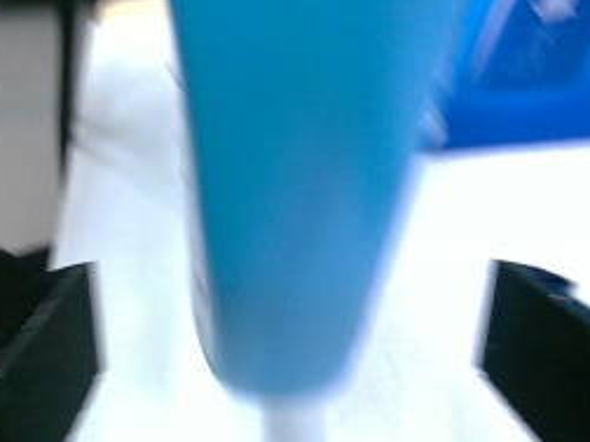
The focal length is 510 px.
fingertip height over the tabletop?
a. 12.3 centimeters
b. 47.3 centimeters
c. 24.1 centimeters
a.
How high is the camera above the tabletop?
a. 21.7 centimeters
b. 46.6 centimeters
a.
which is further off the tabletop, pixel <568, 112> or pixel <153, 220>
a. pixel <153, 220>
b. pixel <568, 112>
b.
